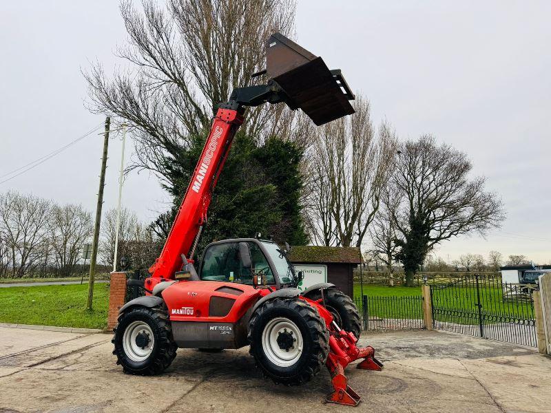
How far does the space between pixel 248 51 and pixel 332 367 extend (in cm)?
1451

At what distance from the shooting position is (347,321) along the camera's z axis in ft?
22.1

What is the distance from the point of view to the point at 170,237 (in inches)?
289

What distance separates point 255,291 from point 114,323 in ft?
20.0

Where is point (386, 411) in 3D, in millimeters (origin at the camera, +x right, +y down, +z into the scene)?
(1250, 2316, 4480)

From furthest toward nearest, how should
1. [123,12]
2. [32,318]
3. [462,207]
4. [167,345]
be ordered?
[462,207]
[123,12]
[32,318]
[167,345]

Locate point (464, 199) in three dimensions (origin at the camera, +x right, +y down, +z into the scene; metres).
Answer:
(16.38, -0.63, 34.34)

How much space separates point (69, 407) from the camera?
4504mm

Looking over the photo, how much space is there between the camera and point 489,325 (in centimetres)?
1202

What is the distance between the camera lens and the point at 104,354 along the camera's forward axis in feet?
24.8

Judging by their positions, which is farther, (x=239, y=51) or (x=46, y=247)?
(x=46, y=247)

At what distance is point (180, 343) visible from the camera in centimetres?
594

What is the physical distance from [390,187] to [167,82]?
2451 cm

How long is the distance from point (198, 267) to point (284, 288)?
1.63m

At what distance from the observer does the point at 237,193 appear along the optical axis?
1301 cm

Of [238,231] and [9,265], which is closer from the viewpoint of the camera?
[238,231]

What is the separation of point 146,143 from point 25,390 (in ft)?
41.9

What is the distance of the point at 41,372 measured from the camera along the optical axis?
6.12 m

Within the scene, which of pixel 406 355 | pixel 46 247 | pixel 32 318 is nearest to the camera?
pixel 406 355

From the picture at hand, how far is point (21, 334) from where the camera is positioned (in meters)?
9.65

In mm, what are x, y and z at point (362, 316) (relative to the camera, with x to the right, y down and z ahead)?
(3014, 3800, 13711)

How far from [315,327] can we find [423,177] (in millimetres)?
33744
